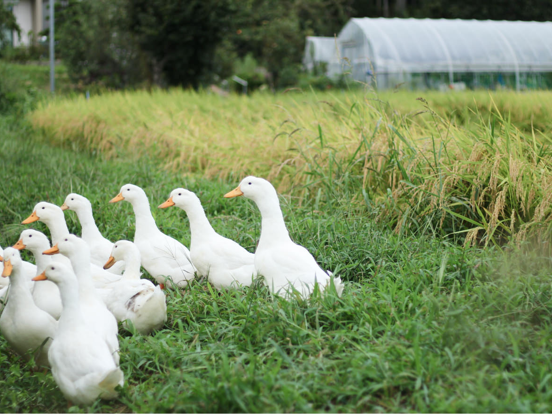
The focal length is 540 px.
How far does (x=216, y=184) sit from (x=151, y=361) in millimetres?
3035

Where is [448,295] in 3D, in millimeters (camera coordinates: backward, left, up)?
(-2829, -915, -471)

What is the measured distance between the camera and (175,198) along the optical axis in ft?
11.7

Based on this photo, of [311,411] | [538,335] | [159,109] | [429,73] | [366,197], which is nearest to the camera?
[311,411]

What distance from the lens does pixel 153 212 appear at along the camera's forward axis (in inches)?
190

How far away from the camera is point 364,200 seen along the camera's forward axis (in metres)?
4.11

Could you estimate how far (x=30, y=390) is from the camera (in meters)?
2.54

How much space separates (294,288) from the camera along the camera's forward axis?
2.78 metres

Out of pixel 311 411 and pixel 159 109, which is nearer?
pixel 311 411

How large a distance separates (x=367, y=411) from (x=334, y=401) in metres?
0.14

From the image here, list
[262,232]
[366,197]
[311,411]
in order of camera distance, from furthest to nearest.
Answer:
[366,197] → [262,232] → [311,411]

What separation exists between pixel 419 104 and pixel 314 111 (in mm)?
2489

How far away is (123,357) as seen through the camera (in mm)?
2602

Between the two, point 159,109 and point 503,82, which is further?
point 503,82

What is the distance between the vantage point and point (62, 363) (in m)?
2.28

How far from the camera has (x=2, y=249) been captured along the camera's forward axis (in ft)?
12.5

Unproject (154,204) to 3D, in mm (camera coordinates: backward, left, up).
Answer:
(-4964, 1120, 26)

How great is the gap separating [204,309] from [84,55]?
15.4 meters

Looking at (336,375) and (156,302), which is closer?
(336,375)

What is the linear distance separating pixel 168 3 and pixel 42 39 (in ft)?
46.3

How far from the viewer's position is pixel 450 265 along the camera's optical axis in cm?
306

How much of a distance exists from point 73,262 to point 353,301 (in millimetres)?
1423

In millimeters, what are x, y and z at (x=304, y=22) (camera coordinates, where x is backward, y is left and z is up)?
(-26774, -1434, 9221)
